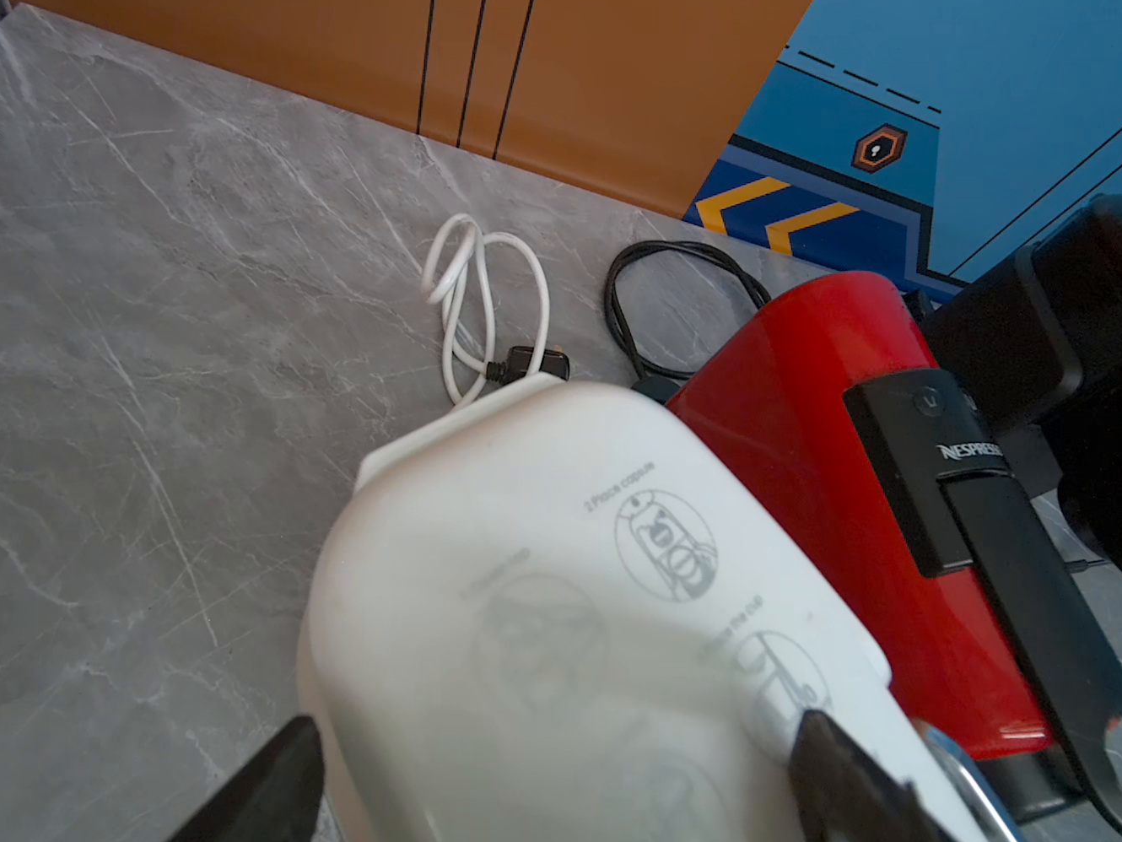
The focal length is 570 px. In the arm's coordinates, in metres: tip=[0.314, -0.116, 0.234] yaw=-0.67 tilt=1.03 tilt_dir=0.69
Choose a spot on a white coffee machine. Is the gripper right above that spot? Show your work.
White coffee machine: pixel (556, 591)
Spot straight below the gripper: (560, 743)
Offset right in the image ≈ -0.002 m
Offset up in the image ≈ 0.023 m
Image right, in the arm's axes = (cos(yaw), sin(yaw)) = (cos(-0.67), sin(-0.67)) = (0.784, -0.621)
Image up, in the arm's axes = (-sin(yaw), cos(yaw)) = (0.621, 0.784)
Move = offset right × image right + offset up × image up = -0.002 × (0.784, -0.621) + 0.023 × (0.621, 0.784) = (0.013, 0.019) m
New position = tip + move = (0.314, -0.116) + (0.013, 0.019) = (0.327, -0.097) m
Distance to move = √(0.013² + 0.019²) = 0.023 m
Lined up (within 0.02 m)? 0.023 ≥ 0.02, so no
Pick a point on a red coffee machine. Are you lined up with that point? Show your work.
Red coffee machine: pixel (845, 487)
Spot straight below the gripper: (560, 743)
Offset right in the image ≈ 0.140 m
Offset up in the image ≈ 0.088 m
Image right, in the arm's axes = (cos(yaw), sin(yaw)) = (cos(-0.67), sin(-0.67)) = (0.784, -0.621)
Image up, in the arm's axes = (-sin(yaw), cos(yaw)) = (0.621, 0.784)
Move = offset right × image right + offset up × image up = 0.140 × (0.784, -0.621) + 0.088 × (0.621, 0.784) = (0.164, -0.018) m
New position = tip + move = (0.314, -0.116) + (0.164, -0.018) = (0.478, -0.134) m
Distance to move = √(0.164² + (-0.018)²) = 0.165 m
Lined up (within 0.02 m)? 0.165 ≥ 0.02, so no
